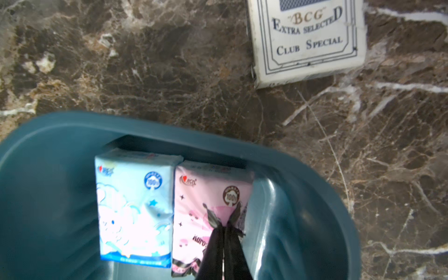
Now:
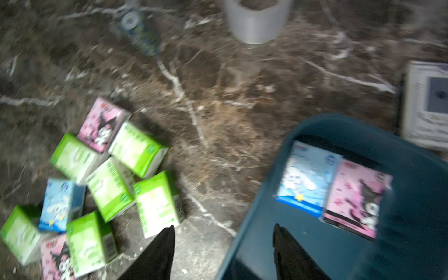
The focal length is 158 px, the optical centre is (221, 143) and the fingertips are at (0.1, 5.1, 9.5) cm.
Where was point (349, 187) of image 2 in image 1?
[194, 217]
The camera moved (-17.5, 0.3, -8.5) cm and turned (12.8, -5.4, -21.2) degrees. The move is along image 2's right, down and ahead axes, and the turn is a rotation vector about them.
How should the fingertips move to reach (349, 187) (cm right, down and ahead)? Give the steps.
Same point in image 1: (194, 217)
Lens distortion: small
With the camera's turn undone = (194, 217) rotated by (-12.8, 5.4, 21.2) degrees = (172, 248)
Parallax in x = 172 - 349 = -177 px
Pixels from centre = 172 - 221 = -49 px
Depth = (focal length × move right - pixels from centre × move ahead) / parallax = (158 × (-17.5) - (-49) × (-8.5)) / (-177) = (-2765 - 416.5) / (-177) = -3181.5 / (-177) = 18.0 cm
Right of the camera ≈ 14.6 cm
Down from the camera ≈ 4.6 cm
Offset = (right, down, depth) - fingertips = (14.6, 4.6, 18.0) - (0.1, 5.1, 9.5) = (14.5, -0.5, 8.5) cm
Between the fingers? no
